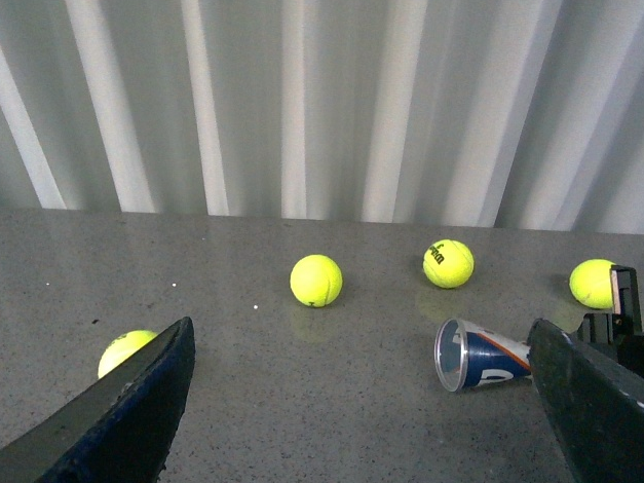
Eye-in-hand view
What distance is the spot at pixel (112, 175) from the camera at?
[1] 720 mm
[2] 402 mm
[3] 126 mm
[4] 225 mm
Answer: [1]
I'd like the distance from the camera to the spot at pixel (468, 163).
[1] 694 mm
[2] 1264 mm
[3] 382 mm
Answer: [1]
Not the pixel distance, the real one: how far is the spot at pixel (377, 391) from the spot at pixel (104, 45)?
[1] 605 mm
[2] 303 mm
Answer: [1]
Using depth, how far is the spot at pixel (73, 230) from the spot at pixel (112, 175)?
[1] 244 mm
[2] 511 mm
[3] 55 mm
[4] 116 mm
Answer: [4]
